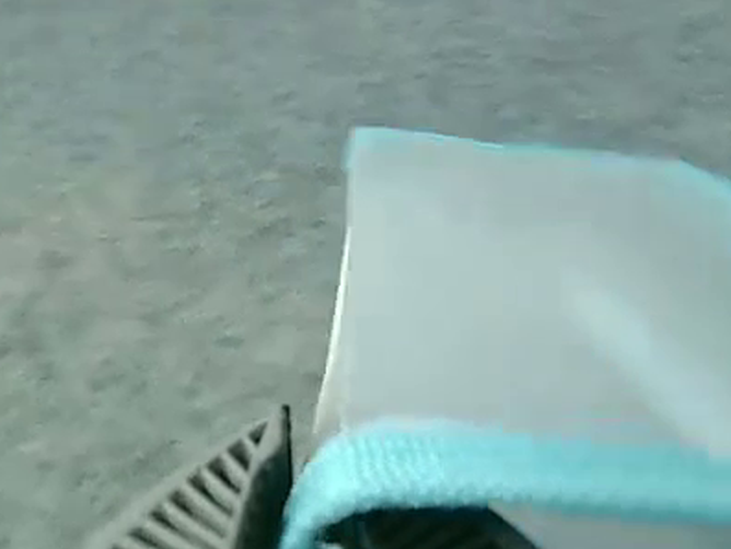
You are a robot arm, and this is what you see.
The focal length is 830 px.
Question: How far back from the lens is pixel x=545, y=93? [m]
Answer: 0.344 m

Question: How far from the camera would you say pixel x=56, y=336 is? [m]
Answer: 0.278 m

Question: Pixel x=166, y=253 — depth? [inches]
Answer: 11.8 in

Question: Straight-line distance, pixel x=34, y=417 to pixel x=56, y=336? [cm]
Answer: 3.2 cm

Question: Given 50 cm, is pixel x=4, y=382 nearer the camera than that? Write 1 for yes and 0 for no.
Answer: 1

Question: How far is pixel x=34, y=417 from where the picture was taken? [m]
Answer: 0.255 m

